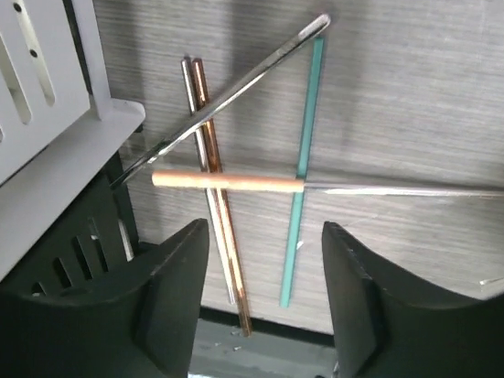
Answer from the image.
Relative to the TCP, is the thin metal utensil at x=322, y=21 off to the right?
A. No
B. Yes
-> B
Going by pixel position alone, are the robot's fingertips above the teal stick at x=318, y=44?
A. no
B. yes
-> A
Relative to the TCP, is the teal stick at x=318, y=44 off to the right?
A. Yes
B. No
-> A
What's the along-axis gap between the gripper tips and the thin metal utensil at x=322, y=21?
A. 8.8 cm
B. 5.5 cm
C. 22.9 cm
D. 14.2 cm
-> B
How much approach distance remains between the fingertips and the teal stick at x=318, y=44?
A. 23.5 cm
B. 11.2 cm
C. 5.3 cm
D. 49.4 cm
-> C
